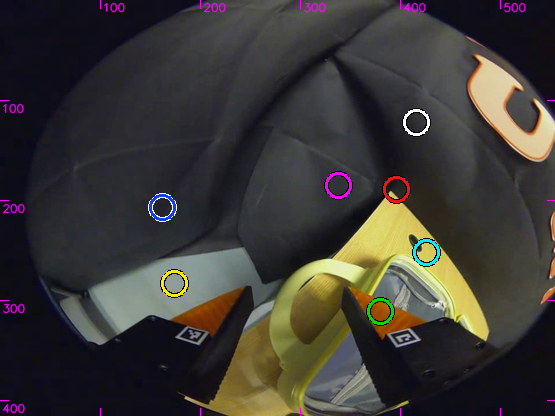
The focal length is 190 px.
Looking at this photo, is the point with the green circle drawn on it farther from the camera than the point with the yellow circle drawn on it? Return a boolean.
false
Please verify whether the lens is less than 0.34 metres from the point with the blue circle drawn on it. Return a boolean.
false
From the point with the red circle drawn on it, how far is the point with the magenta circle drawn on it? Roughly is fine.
approximately 0.19 metres
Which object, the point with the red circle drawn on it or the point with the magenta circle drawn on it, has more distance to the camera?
the point with the magenta circle drawn on it
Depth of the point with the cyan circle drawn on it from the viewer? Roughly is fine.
approximately 0.35 metres
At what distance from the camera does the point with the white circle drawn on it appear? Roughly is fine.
approximately 0.31 metres
